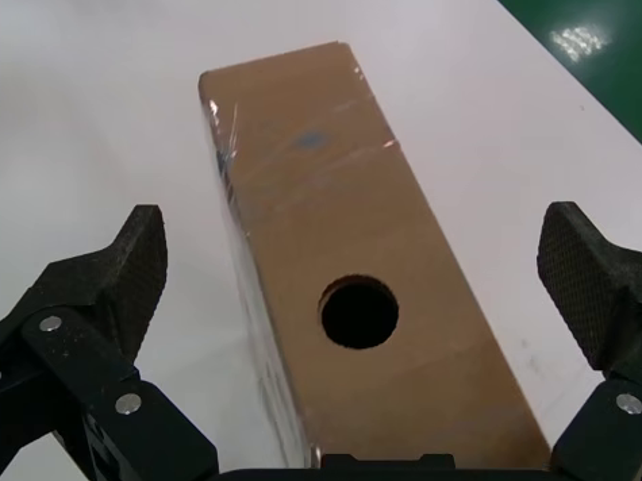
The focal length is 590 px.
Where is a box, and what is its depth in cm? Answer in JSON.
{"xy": [338, 173], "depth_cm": 16.6}
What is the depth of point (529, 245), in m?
0.411
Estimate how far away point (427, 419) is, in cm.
13.2
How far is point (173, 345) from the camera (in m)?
0.384
